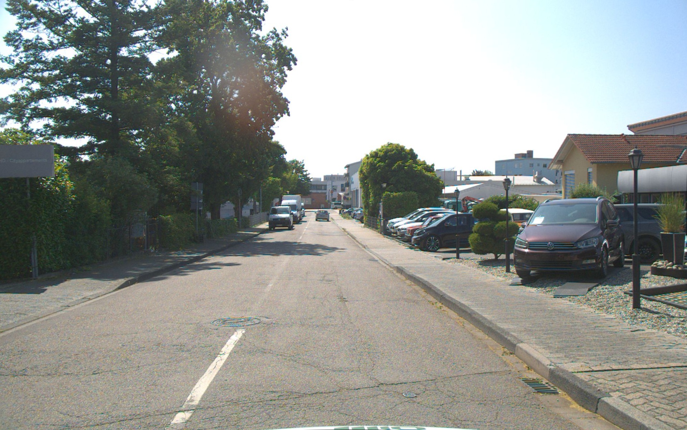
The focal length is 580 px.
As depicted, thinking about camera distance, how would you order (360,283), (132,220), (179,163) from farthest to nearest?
(179,163), (132,220), (360,283)

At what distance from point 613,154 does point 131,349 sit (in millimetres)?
41333

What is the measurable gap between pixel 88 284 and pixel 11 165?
326cm

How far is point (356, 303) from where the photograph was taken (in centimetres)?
1008

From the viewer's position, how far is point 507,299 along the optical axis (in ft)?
33.1

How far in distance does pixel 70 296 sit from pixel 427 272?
8.41 m

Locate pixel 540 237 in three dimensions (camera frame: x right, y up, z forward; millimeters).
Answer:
(3925, -510, 11870)

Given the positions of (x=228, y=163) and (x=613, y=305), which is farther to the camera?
(x=228, y=163)

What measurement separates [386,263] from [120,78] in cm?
1388

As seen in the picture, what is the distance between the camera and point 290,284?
12.7m

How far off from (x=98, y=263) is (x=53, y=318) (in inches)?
335

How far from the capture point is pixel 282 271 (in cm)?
1575

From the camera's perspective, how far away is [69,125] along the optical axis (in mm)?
22682

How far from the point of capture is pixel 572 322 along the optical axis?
7838 mm

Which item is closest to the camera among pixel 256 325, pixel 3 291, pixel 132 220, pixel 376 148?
pixel 256 325

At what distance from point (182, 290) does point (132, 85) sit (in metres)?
15.4

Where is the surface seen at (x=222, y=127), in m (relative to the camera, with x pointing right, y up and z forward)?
(-6.84, 4.32, 31.06)

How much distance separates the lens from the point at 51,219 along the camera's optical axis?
1379cm

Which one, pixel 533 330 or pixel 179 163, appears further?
pixel 179 163

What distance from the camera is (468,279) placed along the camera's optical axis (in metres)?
13.2

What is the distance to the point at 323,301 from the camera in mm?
10186

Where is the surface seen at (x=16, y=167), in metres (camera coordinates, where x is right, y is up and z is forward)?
(-7.55, 0.94, 13.11)

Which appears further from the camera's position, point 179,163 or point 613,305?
point 179,163
